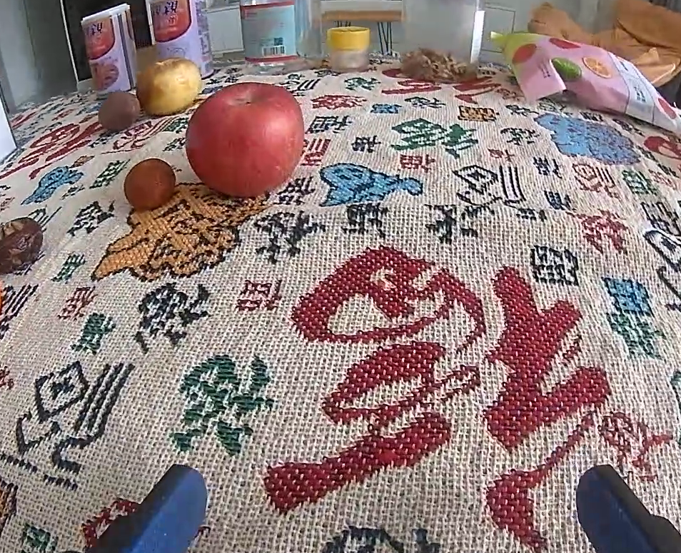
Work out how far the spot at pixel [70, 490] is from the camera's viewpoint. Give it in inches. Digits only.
4.6
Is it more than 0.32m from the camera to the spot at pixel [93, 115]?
Yep
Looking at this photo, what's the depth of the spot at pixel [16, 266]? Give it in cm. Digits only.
21.0
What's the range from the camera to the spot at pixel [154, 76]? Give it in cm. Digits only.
34.3
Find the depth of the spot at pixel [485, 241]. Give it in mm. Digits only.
189
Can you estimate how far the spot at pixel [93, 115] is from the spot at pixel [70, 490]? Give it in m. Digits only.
0.447
